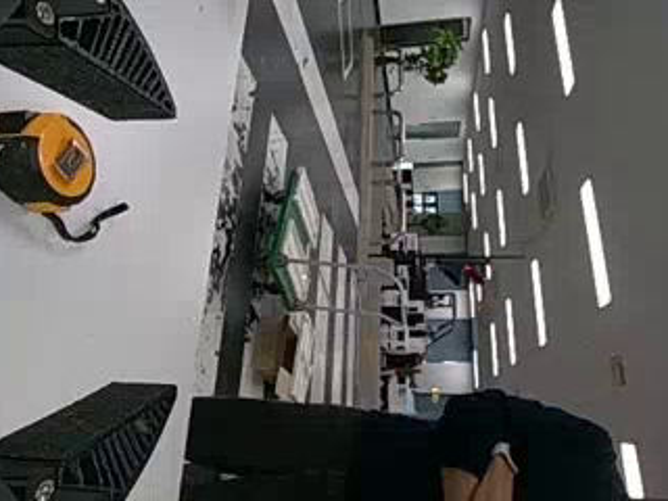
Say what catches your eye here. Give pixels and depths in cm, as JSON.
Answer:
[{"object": "leafy plant", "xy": [441, 55], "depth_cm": 842.3}, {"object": "yellow-and-black tape measure", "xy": [59, 161], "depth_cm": 35.3}, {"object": "open cardboard box", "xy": [272, 349], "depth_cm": 284.6}, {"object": "white counter", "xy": [92, 324], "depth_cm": 44.2}, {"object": "green-framed cart", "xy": [280, 257], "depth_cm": 268.7}]

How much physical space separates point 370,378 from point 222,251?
5270 millimetres

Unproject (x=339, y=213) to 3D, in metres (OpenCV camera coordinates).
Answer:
(0.067, -0.461, 5.719)

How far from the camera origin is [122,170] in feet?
1.610

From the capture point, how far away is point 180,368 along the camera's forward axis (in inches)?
23.41

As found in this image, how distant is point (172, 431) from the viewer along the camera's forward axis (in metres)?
0.567

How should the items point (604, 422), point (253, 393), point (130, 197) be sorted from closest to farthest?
point (130, 197)
point (253, 393)
point (604, 422)

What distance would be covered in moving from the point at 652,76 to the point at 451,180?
7.658 metres

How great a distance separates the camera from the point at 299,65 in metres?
4.012

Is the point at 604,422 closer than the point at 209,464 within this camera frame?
No

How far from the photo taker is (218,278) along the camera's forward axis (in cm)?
238.7

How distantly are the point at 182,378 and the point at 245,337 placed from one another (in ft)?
7.172

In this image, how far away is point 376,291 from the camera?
7433 mm

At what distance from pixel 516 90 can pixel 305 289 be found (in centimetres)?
647.0

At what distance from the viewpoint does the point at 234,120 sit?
2.623 m

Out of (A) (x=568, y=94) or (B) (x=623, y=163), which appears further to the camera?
(A) (x=568, y=94)

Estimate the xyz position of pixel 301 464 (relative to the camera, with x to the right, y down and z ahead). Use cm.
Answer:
(-6.7, 44.3, 93.8)

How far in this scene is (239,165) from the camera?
2.690m
